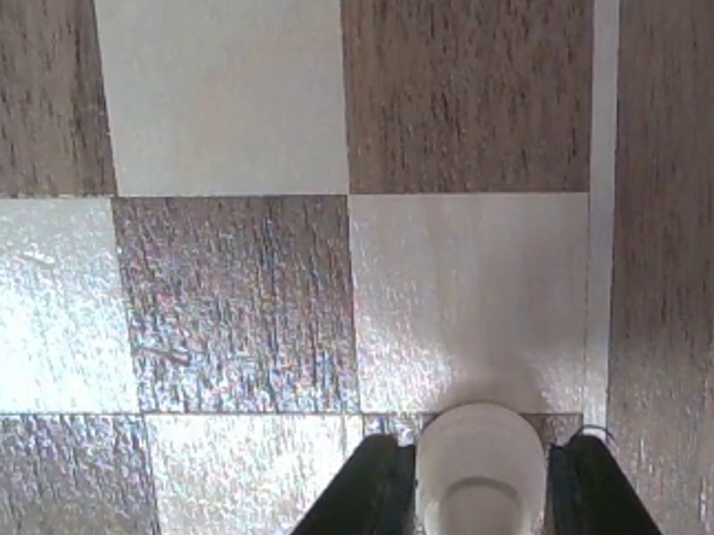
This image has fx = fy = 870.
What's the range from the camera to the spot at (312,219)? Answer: 0.111 m
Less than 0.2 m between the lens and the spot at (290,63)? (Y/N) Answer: Y
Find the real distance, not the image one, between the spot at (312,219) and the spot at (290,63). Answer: 0.020 m
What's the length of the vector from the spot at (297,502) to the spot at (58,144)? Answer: 0.058 m
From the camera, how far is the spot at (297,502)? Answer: 0.126 m
